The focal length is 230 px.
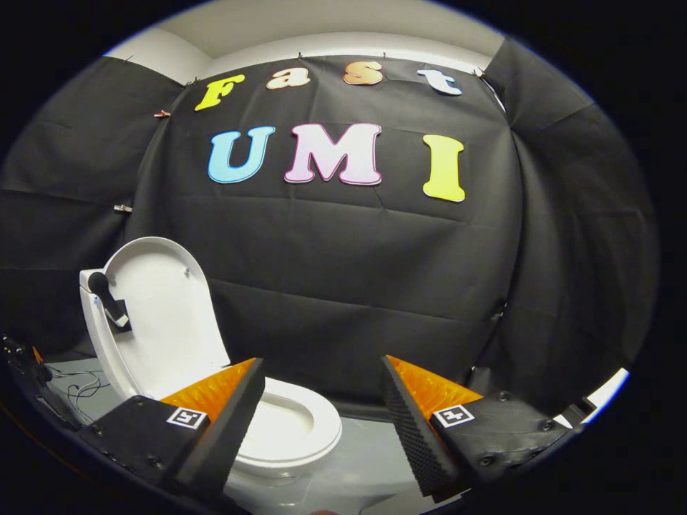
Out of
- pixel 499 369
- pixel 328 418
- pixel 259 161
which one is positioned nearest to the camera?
pixel 328 418

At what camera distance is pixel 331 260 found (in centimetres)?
78.5

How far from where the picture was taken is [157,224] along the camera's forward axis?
0.905 meters

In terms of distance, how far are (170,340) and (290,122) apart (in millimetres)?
1044

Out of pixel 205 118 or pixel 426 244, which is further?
pixel 205 118

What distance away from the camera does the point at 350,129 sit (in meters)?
0.830

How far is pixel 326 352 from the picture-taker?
761 mm

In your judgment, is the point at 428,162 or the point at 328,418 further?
the point at 428,162

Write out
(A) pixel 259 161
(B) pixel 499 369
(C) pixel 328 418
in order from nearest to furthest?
1. (C) pixel 328 418
2. (B) pixel 499 369
3. (A) pixel 259 161

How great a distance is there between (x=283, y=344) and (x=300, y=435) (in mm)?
462

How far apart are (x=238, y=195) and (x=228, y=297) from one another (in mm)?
468

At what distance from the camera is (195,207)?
87.4cm

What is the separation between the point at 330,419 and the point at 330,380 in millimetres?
427

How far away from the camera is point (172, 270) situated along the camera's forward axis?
18.49 inches

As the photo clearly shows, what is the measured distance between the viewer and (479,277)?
730 mm

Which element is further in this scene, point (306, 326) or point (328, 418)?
point (306, 326)

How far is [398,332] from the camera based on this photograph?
2.434ft

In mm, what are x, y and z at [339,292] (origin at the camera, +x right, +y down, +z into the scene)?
(-12, 135, 773)

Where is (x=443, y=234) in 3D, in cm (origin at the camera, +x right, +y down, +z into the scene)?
(34.5, -9.1, 75.7)

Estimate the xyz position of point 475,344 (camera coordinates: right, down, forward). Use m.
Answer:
(0.494, 0.356, 0.710)

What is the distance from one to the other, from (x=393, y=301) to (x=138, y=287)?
0.732m

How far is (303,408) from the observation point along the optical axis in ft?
1.292

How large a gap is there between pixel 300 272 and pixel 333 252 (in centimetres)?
13.6
